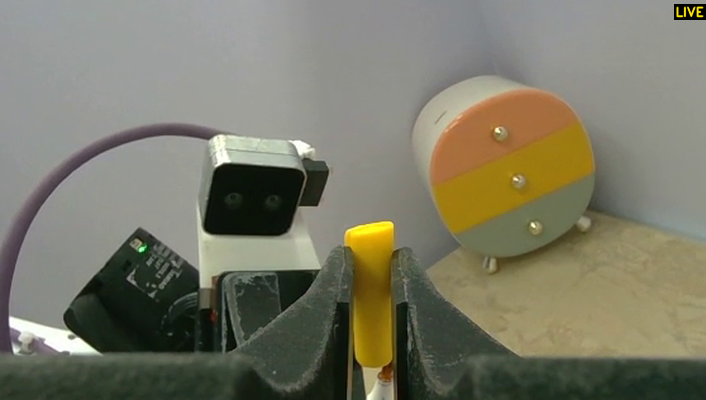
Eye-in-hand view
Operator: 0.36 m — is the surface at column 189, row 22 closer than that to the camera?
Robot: No.
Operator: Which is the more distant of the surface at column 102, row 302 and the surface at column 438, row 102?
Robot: The surface at column 438, row 102.
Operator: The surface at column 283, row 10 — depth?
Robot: ~0.76 m.
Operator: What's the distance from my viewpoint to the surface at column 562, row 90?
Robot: ~0.82 m.
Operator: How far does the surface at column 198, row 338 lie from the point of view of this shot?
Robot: ~0.25 m.
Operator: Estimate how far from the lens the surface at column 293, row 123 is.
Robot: ~0.80 m.
